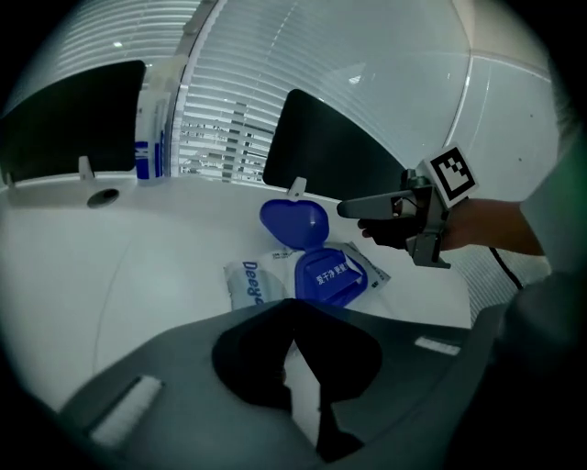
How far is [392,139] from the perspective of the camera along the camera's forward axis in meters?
0.412

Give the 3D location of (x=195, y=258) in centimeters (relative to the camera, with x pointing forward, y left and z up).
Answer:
(13.3, 10.9, -2.8)

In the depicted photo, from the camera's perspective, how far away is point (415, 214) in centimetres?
13.5

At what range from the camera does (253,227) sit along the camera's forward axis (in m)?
0.213

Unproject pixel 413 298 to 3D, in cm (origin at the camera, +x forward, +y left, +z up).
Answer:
(22.7, -25.6, -14.2)

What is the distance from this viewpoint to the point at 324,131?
294 mm

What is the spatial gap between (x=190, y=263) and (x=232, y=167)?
0.884 ft

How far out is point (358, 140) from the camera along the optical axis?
1.107 ft

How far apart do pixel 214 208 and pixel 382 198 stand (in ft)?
0.832

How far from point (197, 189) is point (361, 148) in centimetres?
45.2

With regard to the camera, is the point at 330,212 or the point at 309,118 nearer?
the point at 309,118

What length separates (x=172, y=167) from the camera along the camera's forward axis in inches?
9.53

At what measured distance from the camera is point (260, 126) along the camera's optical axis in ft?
0.896

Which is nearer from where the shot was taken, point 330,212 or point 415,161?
point 330,212

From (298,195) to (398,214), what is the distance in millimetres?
287

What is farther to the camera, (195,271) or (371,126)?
(371,126)

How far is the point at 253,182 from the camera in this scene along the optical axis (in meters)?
0.342
